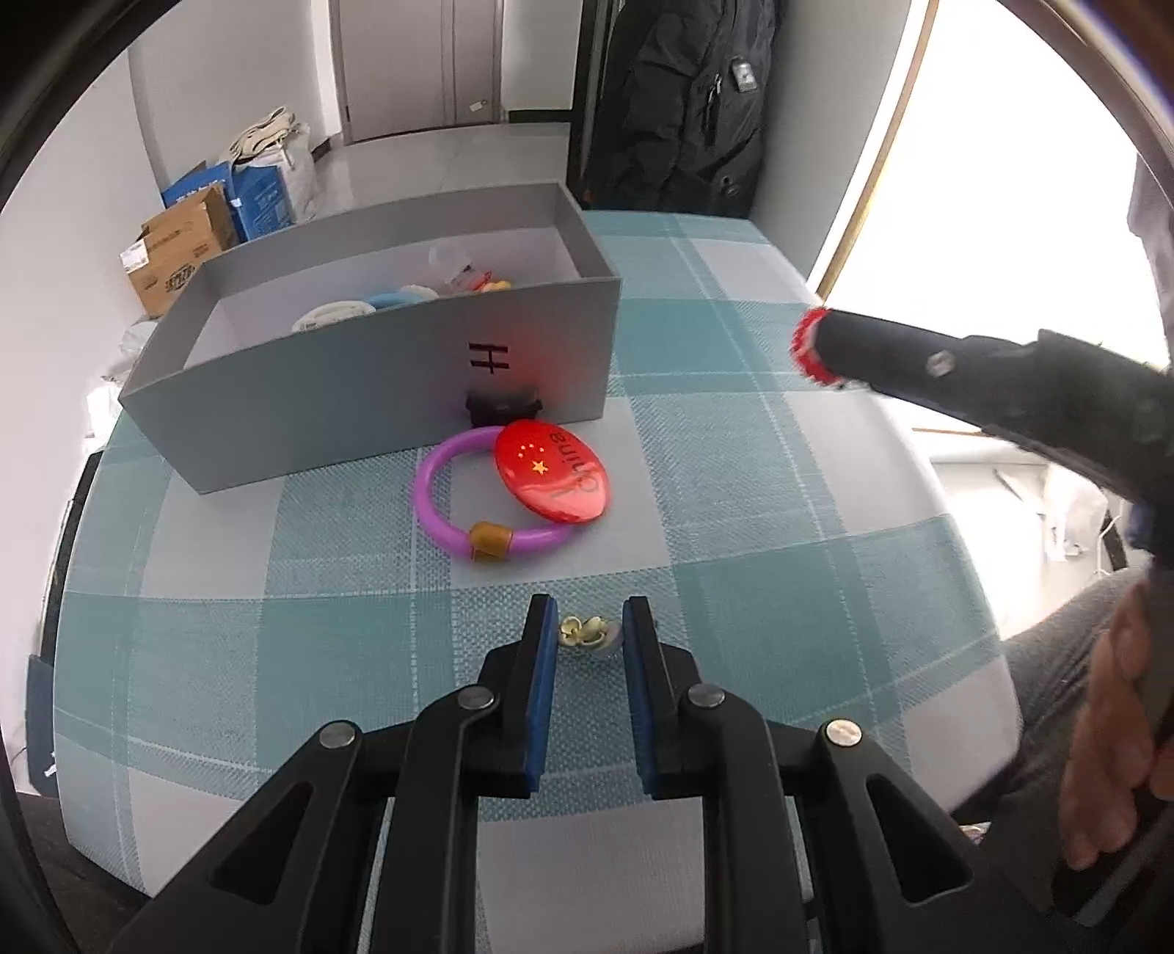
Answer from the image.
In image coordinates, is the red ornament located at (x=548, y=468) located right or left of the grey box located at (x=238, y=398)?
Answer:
right
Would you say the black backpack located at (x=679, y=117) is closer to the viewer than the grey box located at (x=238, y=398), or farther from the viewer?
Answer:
farther
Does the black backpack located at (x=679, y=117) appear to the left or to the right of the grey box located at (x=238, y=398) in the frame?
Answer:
right
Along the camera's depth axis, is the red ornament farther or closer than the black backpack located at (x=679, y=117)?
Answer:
closer
